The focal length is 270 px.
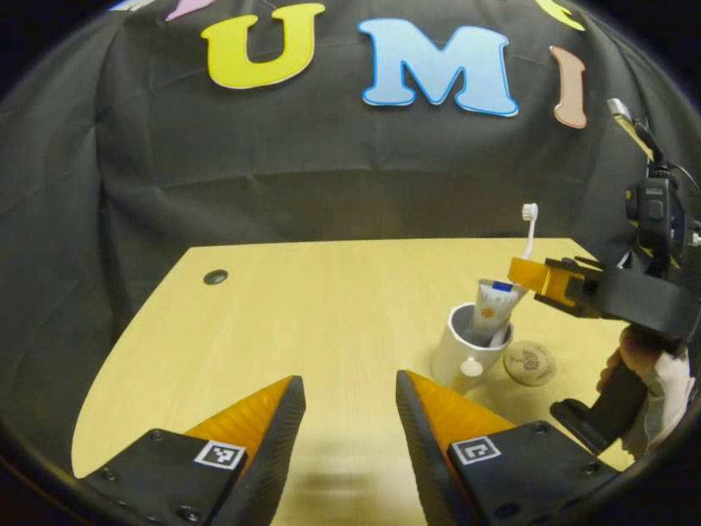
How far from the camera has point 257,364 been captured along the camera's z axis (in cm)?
36.2

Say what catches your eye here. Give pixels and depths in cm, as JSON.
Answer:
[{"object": "desk", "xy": [313, 309], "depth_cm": 47.8}]

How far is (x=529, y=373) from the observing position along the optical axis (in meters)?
0.32

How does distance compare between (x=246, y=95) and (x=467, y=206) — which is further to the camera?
(x=467, y=206)

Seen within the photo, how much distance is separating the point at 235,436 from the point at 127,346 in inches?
18.84

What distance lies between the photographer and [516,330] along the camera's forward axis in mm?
413

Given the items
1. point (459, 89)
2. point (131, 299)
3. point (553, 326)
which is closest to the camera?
point (553, 326)

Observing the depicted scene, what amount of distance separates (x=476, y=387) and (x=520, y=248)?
546mm

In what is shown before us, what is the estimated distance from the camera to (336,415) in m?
0.29

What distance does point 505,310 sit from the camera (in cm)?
25.3

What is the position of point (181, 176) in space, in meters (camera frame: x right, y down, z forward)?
(-0.483, -0.284, 0.623)

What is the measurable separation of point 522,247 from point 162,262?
3.884 feet

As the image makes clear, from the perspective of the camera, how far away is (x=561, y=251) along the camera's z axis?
0.67 m

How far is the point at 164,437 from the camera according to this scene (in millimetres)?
57

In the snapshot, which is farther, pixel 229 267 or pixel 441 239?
pixel 441 239

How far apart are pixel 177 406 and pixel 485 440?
0.40 metres

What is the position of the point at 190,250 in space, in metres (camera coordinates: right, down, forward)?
(-0.464, -0.043, 0.683)

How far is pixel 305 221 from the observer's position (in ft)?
2.37
